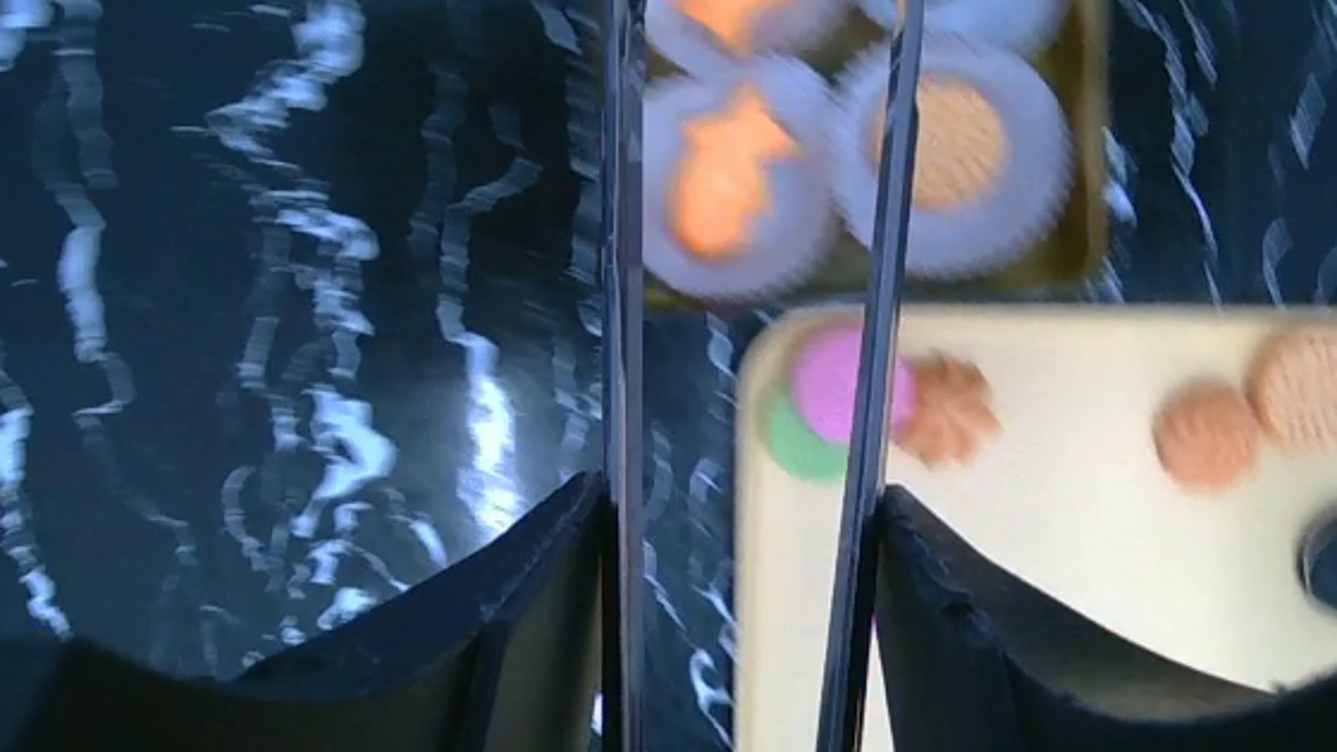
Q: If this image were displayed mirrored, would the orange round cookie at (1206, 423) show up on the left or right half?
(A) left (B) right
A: A
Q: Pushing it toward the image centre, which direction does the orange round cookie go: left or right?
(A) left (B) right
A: A
